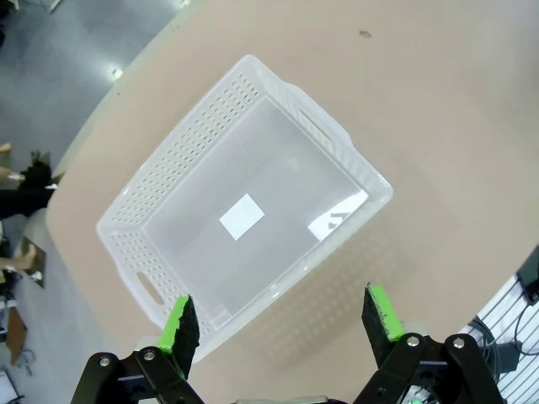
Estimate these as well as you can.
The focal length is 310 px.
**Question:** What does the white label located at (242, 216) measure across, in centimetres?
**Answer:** 3.5

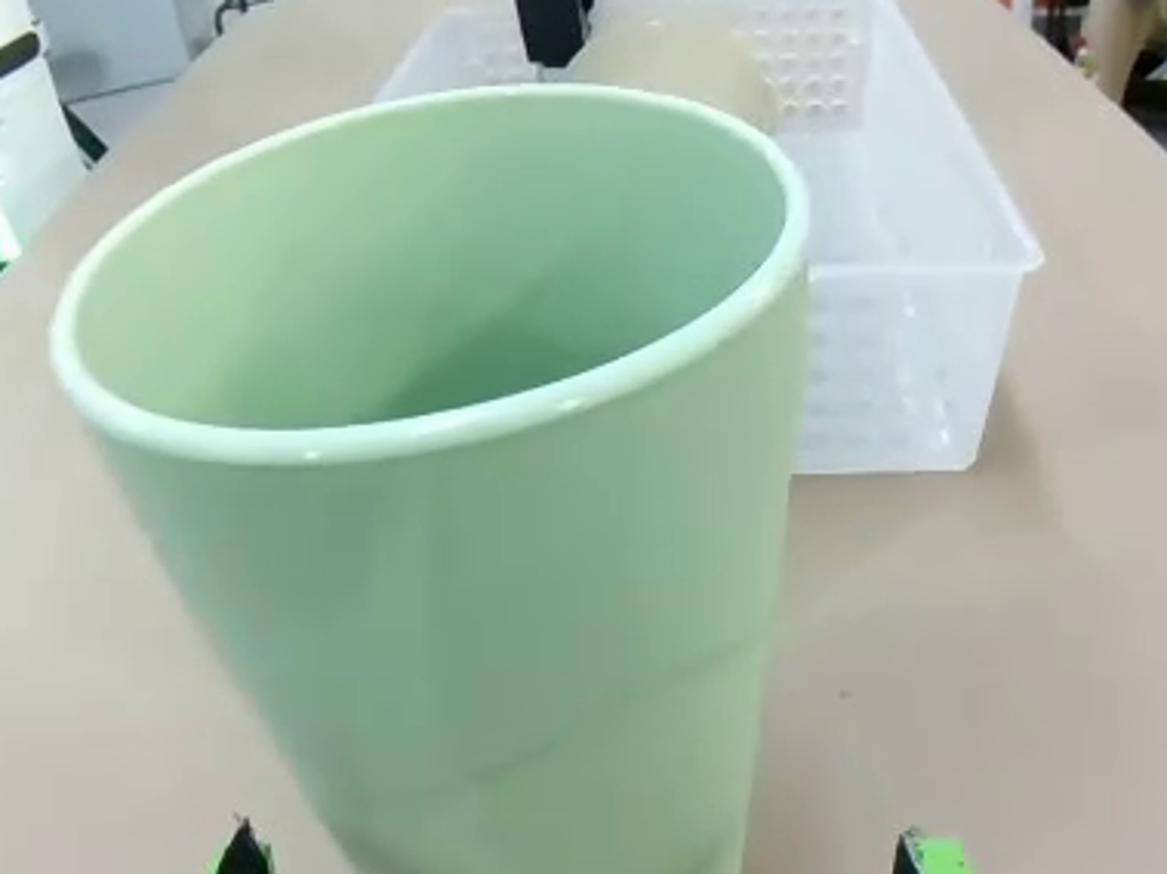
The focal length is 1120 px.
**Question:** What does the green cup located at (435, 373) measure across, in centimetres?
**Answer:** 7.1

